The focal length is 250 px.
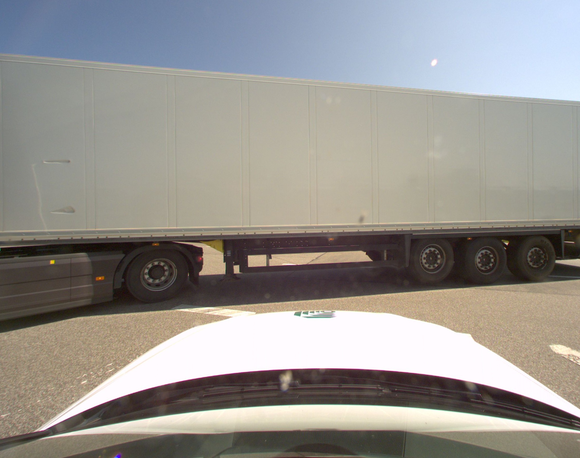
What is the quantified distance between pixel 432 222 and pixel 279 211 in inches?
122

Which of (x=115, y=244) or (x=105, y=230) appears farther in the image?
(x=115, y=244)

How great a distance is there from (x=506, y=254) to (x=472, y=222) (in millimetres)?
1169

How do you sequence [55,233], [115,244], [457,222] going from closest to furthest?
[55,233] < [457,222] < [115,244]

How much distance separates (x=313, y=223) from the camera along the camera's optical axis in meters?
5.09

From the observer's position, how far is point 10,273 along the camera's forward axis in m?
4.00

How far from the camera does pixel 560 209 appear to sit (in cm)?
520

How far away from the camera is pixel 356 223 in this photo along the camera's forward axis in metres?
5.13

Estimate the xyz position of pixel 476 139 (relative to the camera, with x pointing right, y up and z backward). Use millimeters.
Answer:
(3951, 1877, -4947)

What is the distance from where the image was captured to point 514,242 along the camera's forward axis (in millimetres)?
5375

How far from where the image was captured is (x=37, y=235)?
4.46 meters

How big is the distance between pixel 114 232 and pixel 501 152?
25.3 ft

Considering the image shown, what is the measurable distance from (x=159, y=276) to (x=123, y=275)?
0.56m

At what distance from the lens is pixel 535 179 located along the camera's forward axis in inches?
201

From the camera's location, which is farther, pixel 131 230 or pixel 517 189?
pixel 517 189

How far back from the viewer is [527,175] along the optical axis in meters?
5.08

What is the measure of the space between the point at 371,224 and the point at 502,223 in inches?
126

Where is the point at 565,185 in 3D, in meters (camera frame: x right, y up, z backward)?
(6.24, 0.98, -5.19)

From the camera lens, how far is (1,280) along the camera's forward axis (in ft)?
13.3

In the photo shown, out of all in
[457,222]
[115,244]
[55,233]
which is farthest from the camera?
[115,244]

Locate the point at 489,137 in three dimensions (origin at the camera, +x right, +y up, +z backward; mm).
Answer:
(4279, 1943, -4971)

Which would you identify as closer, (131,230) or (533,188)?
(131,230)

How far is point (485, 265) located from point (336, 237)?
340cm
